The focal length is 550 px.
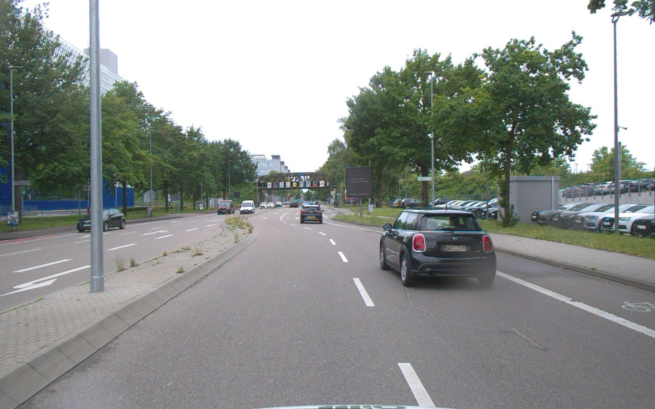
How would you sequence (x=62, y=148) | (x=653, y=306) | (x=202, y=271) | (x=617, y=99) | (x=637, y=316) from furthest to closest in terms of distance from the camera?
(x=62, y=148) > (x=617, y=99) > (x=202, y=271) > (x=653, y=306) > (x=637, y=316)

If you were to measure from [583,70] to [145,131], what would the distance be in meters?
46.6

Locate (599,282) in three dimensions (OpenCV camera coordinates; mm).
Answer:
(5142, 1493, 10634)

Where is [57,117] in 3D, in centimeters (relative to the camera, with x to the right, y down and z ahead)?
(-2222, -648, 4444)

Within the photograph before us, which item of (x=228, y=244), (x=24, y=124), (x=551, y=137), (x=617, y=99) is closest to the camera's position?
(x=228, y=244)

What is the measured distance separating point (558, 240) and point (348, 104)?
99.4 feet

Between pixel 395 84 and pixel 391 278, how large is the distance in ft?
122

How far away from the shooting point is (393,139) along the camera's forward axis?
172ft

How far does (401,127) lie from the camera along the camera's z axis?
1734 inches

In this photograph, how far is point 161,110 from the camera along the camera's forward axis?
7123 cm

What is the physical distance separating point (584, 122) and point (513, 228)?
17.9ft

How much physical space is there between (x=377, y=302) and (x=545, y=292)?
321 cm

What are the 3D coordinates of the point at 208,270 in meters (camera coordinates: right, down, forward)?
(-2.60, 1.39, 11.57)

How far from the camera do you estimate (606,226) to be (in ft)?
76.5

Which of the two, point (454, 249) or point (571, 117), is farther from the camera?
point (571, 117)

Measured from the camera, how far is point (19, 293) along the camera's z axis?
9.42 m

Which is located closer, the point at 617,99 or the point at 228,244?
the point at 228,244

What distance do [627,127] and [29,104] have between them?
127 ft

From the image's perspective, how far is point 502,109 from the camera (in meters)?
25.0

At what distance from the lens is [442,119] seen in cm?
2697

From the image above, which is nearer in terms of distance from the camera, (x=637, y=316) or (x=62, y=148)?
(x=637, y=316)

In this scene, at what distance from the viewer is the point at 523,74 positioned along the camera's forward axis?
2542 centimetres

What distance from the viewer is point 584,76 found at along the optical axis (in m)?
25.0
